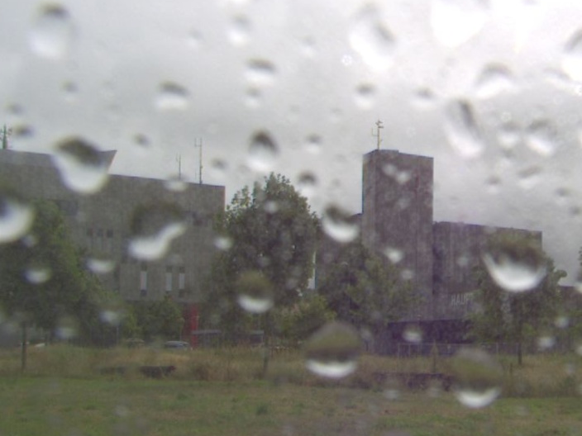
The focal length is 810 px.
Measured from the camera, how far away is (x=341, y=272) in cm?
6219

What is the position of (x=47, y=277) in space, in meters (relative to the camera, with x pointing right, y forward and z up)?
(-9.39, 33.23, -2.32)

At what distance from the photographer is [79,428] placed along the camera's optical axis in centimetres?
1217

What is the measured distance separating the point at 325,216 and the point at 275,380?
5.67m

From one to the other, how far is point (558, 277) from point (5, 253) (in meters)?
23.2

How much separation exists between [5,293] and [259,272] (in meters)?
12.1

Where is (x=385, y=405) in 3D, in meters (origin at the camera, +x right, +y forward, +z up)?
(2.10, 17.64, -3.99)

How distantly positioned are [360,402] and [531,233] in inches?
845

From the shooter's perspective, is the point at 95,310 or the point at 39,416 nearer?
the point at 39,416

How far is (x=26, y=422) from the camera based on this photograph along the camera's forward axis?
1344 centimetres

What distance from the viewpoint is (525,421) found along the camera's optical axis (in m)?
13.9

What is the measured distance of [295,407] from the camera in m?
16.4

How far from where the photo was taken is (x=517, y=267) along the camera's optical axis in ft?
120

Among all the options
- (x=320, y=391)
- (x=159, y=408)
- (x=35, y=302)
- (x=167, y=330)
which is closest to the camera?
(x=159, y=408)

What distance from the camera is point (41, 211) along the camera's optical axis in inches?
1326

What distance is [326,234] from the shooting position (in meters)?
27.9

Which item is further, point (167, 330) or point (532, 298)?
point (167, 330)

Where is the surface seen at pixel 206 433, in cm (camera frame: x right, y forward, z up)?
(-120, 1157, -297)

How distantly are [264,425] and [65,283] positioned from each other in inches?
918

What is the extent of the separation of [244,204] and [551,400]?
12094 mm

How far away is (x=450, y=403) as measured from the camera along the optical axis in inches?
733

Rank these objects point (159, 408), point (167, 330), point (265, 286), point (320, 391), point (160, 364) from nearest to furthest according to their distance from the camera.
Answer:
point (159, 408), point (320, 391), point (265, 286), point (160, 364), point (167, 330)

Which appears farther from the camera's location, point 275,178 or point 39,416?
point 275,178
